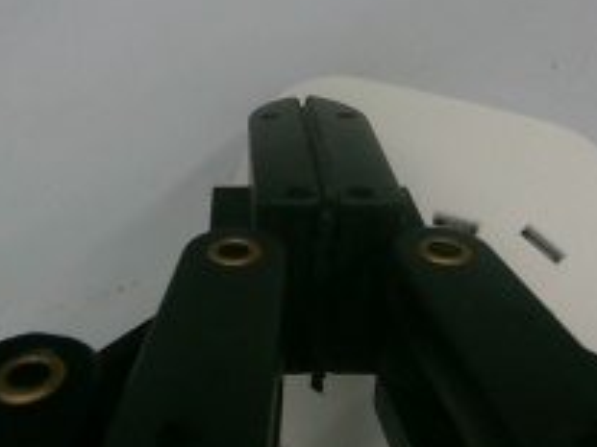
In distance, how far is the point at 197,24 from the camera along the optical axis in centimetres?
16.4

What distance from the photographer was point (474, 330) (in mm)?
65

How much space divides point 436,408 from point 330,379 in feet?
0.07

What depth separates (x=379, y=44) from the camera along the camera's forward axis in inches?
6.36

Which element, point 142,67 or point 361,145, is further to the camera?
point 142,67

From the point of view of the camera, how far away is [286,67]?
0.522 ft

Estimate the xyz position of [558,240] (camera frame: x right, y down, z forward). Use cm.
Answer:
(4.4, 0.3, 10.9)

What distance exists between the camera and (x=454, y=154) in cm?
11.4

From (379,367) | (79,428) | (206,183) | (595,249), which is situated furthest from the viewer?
(206,183)

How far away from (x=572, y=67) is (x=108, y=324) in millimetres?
127

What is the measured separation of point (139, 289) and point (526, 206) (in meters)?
0.08

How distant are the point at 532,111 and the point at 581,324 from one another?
67 millimetres

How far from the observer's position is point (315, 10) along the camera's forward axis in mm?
165

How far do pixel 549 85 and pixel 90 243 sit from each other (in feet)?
0.38

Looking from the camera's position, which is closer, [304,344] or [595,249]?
[304,344]

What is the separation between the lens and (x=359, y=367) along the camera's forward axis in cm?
8.9

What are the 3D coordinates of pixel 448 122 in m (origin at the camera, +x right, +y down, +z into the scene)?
(0.028, -0.019, 0.117)

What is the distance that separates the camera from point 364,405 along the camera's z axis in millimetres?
89

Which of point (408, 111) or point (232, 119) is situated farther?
point (232, 119)

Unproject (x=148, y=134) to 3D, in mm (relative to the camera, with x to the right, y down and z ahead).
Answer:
(-37, -22, 151)

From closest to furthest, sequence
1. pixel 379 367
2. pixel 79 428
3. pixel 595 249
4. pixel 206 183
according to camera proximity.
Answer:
1. pixel 79 428
2. pixel 379 367
3. pixel 595 249
4. pixel 206 183

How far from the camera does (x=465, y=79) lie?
0.16 metres

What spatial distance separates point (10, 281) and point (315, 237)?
8.8 cm
